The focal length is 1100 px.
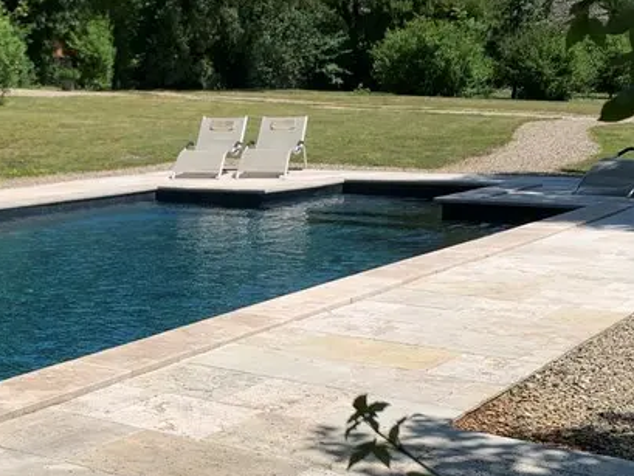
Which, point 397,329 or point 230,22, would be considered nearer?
point 397,329

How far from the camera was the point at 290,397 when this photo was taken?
5571 millimetres

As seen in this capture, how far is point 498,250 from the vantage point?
10.5 m

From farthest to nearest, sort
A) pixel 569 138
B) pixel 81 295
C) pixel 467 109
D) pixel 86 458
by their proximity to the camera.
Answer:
1. pixel 467 109
2. pixel 569 138
3. pixel 81 295
4. pixel 86 458

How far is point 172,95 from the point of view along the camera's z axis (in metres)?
39.1

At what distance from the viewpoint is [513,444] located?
4.99m

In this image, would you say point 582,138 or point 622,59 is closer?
point 622,59

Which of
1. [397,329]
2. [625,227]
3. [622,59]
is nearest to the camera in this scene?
[622,59]

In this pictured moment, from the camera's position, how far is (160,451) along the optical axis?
15.3 ft

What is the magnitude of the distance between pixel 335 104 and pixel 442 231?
21.9m

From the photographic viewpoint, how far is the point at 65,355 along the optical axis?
7606mm

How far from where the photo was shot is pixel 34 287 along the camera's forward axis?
9.85 meters

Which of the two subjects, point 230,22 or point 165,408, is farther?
point 230,22

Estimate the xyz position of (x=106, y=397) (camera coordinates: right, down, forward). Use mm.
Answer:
(-1067, 811, 5501)

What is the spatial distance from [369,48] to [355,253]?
3752 cm

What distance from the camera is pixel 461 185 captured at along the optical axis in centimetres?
1649

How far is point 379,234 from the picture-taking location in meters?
13.4

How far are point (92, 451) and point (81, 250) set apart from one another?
740 centimetres

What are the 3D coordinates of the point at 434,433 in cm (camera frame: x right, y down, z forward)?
(52, 88, 504)

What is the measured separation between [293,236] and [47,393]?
7788 mm

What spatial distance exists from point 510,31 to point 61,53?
18.4 metres

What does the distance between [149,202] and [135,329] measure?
718cm

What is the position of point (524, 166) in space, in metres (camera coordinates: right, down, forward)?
(3.51, -1.21, 19.83)
